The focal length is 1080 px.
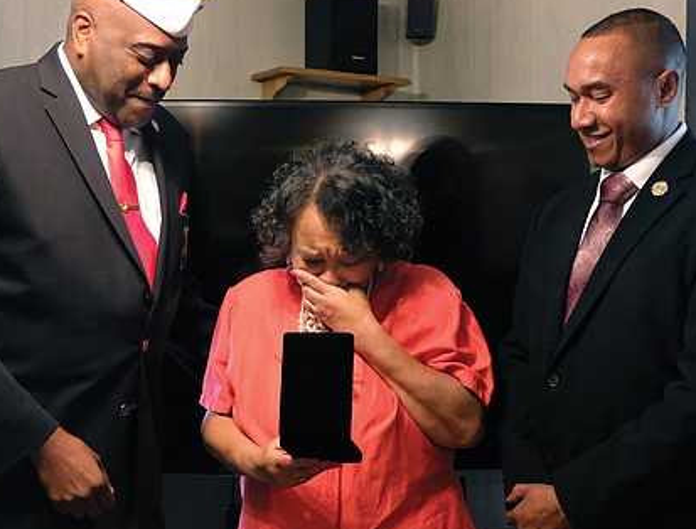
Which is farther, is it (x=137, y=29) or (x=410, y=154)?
(x=410, y=154)

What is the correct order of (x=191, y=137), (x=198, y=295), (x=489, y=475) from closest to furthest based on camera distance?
(x=198, y=295) < (x=191, y=137) < (x=489, y=475)

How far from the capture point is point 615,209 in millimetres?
1840

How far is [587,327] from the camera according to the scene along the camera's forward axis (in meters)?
1.77

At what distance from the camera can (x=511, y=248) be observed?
8.79ft

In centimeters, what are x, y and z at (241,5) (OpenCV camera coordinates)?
(-37, -90, 378)

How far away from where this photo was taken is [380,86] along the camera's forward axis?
3.94 metres

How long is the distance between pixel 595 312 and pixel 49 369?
88cm

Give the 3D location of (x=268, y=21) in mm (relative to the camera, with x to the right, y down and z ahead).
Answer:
(-280, -861, 3835)

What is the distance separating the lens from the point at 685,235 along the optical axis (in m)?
1.69

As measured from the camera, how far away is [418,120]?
2673 mm

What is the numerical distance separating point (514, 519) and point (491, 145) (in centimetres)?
113

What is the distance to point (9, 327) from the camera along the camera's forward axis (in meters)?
1.70

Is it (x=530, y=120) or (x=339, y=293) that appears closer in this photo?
(x=339, y=293)

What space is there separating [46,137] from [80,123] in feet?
0.20

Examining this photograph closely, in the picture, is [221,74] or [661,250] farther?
[221,74]

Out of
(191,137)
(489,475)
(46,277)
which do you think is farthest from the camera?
(489,475)

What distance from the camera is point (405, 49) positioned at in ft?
13.6

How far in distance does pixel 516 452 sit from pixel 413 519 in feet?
0.88

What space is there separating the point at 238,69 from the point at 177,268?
1.98 m

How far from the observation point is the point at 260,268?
266 centimetres

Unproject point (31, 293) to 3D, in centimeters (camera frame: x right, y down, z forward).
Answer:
(-50, 5, 169)

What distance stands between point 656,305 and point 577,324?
0.14 m
